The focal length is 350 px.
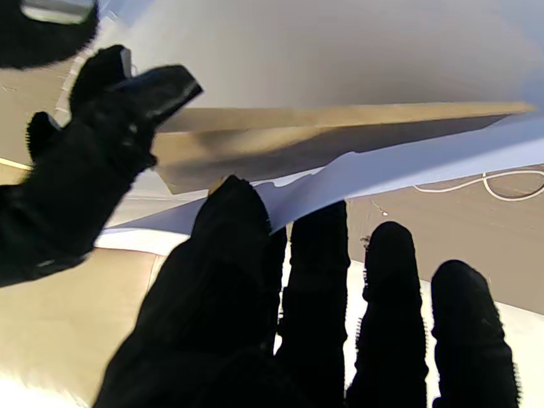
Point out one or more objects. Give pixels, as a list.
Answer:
- brown envelope [324,128]

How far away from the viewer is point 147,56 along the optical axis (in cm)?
28.5

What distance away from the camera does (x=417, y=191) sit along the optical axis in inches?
12.10

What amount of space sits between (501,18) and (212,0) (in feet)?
0.545

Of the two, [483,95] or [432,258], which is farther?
[432,258]

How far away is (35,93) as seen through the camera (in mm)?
394

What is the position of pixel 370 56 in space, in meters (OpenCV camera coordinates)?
(0.062, -0.092, 0.215)

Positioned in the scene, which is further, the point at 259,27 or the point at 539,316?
the point at 539,316

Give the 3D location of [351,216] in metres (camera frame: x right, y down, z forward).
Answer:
(0.091, 0.014, 0.386)

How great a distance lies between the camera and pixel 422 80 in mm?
214

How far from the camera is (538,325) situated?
0.425m

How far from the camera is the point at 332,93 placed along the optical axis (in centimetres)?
25.0

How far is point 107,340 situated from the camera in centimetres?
47.7

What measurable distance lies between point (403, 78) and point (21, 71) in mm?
363

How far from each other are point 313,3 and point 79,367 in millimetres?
494

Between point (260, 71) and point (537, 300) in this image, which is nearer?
point (260, 71)

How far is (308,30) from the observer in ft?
0.710

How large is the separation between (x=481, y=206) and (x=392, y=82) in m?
0.152
